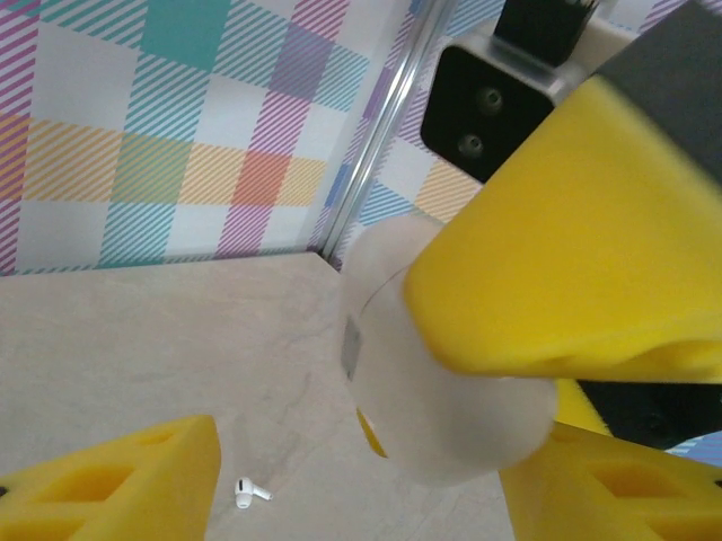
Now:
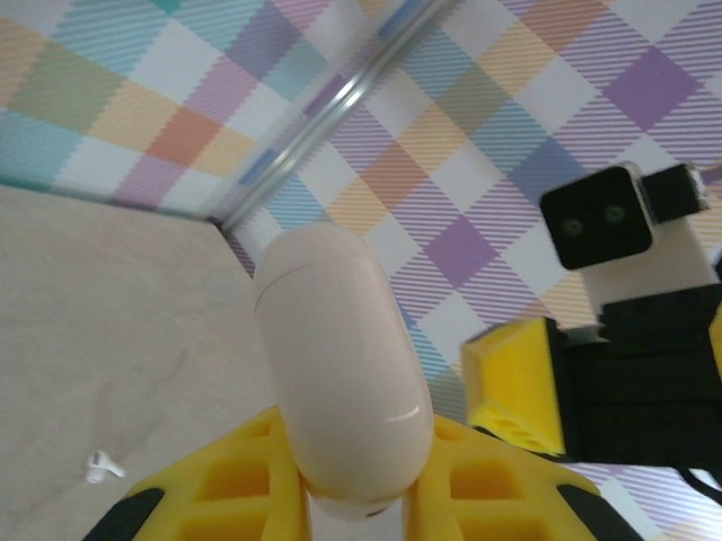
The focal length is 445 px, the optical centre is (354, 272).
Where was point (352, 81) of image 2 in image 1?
[401, 69]
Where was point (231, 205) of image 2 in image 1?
[326, 230]
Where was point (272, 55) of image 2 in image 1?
[313, 73]
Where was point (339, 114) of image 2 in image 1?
[398, 106]
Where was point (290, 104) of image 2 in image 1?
[347, 114]
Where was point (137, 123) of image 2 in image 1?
[215, 179]
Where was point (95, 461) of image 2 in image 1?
[241, 487]
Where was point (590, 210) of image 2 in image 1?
moved
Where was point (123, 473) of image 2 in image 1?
[269, 496]
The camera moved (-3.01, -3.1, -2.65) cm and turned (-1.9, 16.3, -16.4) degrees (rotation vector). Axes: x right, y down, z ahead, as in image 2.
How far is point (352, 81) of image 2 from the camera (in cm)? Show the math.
In image 1: (401, 69)
Lens distortion: small
Corrected for the turn = (401, 69) rotated by (1.9, -16.3, 16.4) degrees = (333, 56)
Shift in y = 56 - 81 = -25 px
Pixels from centre = 56 - 272 = -216 px
Depth = (focal length * move down - pixels from centre * move ahead) / shift = (445 * (-3.1) - (-216) * (-2.65)) / (-25) = (-1379.5 - 572.4) / (-25) = -1951.9 / (-25) = 78.1 cm
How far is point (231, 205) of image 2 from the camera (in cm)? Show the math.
In image 1: (326, 230)
Lens distortion: small
Corrected for the turn = (326, 230) rotated by (1.9, -16.3, 16.4) degrees = (211, 187)
Shift in x = 211 - 231 = -20 px
Pixels from centre = 211 - 354 = -143 px
Depth = (focal length * move right - pixels from centre * move ahead) / shift = (445 * (-3.01) - (-143) * (-2.65)) / (-20) = (-1339.45 - 378.95) / (-20) = -1718.4 / (-20) = 85.9 cm
